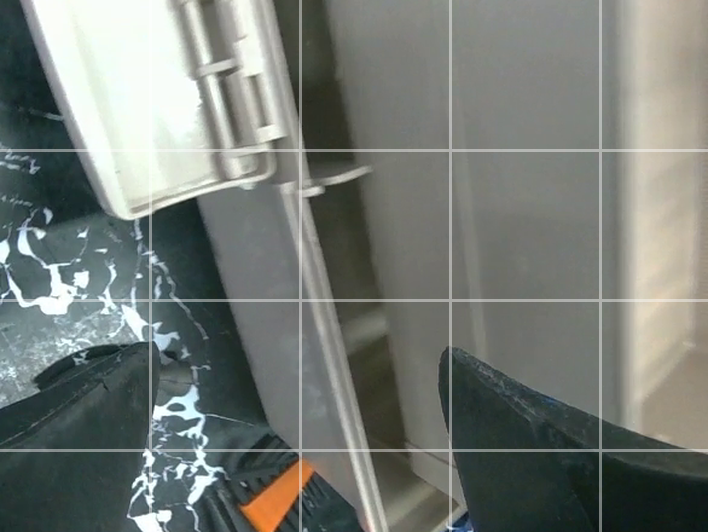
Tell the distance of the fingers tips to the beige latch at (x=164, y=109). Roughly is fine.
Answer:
8 cm.
